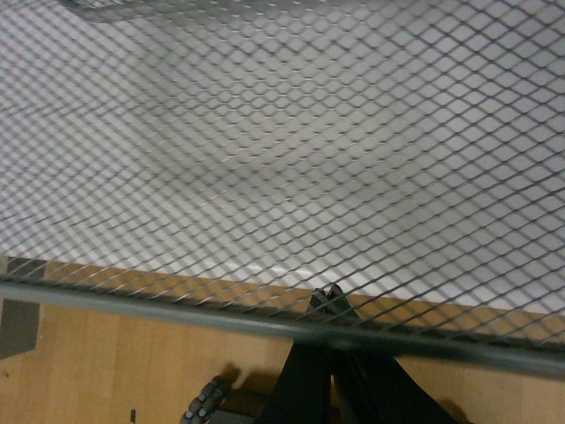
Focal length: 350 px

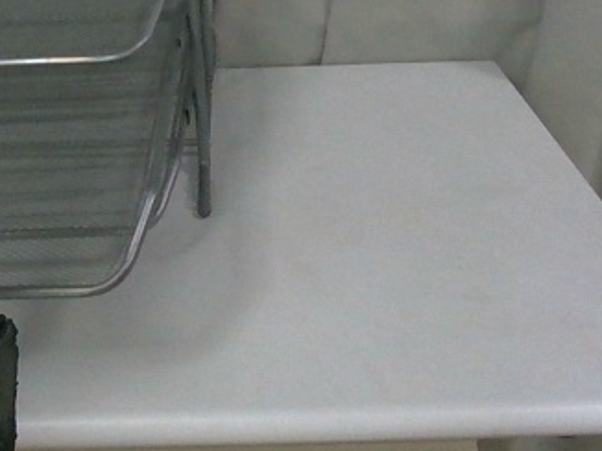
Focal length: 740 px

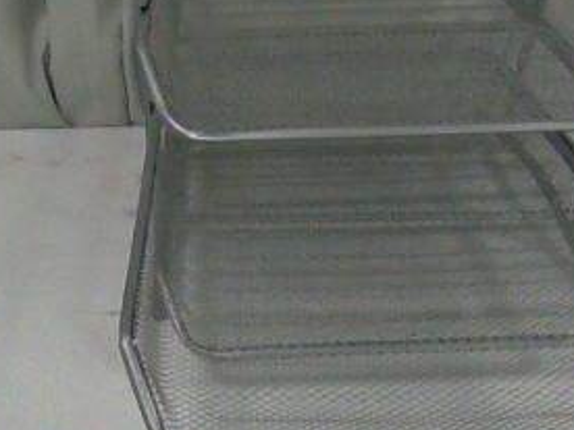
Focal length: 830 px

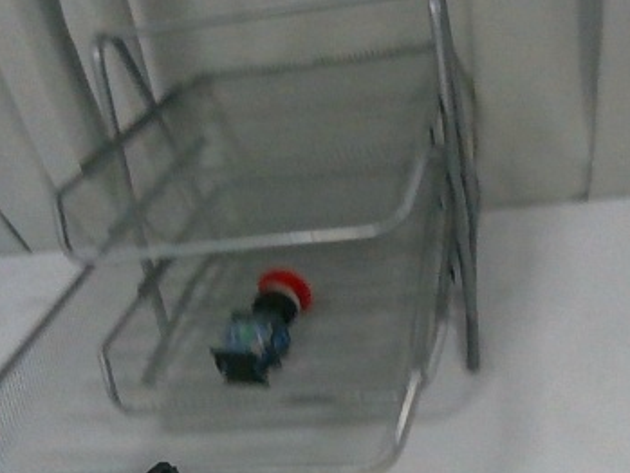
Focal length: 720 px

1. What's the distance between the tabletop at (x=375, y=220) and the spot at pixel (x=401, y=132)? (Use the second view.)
I'd say 140 millimetres.
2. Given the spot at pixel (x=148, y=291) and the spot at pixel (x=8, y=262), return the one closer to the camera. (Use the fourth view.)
Should be the spot at pixel (x=148, y=291).
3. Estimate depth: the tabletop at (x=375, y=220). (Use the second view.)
The depth is 566 millimetres.
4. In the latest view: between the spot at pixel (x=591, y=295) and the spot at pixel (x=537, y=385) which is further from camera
The spot at pixel (x=591, y=295) sits farther back.
